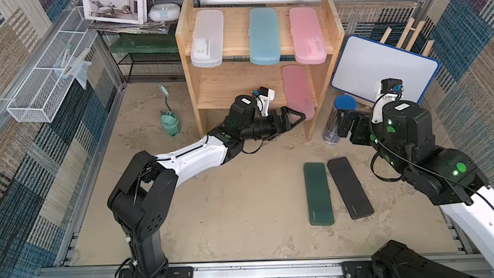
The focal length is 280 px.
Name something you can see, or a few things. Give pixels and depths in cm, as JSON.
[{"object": "dark green pencil case", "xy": [320, 211], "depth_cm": 84.7}, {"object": "white translucent pencil case", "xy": [207, 47], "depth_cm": 67.6}, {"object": "black pencil case", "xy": [343, 174], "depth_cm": 94.1}, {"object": "wooden two-tier shelf", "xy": [224, 51], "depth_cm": 69.7}]
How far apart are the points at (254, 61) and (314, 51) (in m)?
0.143
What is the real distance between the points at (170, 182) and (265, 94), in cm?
41.2
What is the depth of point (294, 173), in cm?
95.2
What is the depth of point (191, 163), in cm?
55.2
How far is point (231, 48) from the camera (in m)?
0.705
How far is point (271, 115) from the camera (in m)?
0.756
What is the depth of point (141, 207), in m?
0.487
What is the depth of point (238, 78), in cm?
93.9
